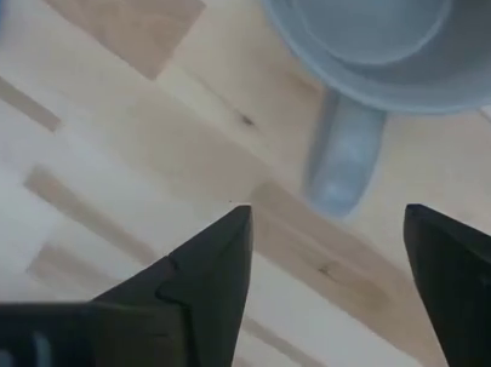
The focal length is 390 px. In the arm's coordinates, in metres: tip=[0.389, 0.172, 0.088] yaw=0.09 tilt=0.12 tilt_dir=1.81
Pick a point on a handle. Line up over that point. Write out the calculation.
Handle: at (350, 128)
Where the gripper would land: (326, 202)
Offset right in the image ≈ 0.006 m
Offset up in the image ≈ 0.024 m
Image right, in the arm's axes = (cos(yaw), sin(yaw)) = (cos(0.09), sin(0.09)) = (0.996, 0.090)
Image up, in the arm's axes = (-sin(yaw), cos(yaw)) = (-0.090, 0.996)
Move = offset right × image right + offset up × image up = 0.006 × (0.996, 0.090) + 0.024 × (-0.090, 0.996) = (0.004, 0.024) m
New position = tip + move = (0.389, 0.172) + (0.004, 0.024) = (0.393, 0.196) m
Distance to move = √(0.004² + 0.024²) = 0.024 m
Lined up to begin with (within 0.02 m)? 0.024 ≥ 0.02, so no
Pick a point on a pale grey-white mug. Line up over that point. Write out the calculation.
Pale grey-white mug: at (430, 19)
Where the gripper would land: (326, 202)
Offset right in the image ≈ 0.056 m
Offset up in the image ≈ 0.061 m
Image right, in the arm's axes = (cos(yaw), sin(yaw)) = (cos(0.09), sin(0.09)) = (0.996, 0.090)
Image up, in the arm's axes = (-sin(yaw), cos(yaw)) = (-0.090, 0.996)
Move = offset right × image right + offset up × image up = 0.056 × (0.996, 0.090) + 0.061 × (-0.090, 0.996) = (0.050, 0.066) m
New position = tip + move = (0.389, 0.172) + (0.050, 0.066) = (0.439, 0.238) m
Distance to move = √(0.050² + 0.066²) = 0.083 m
Lined up to begin with (within 0.02 m)? 0.083 ≥ 0.02, so no
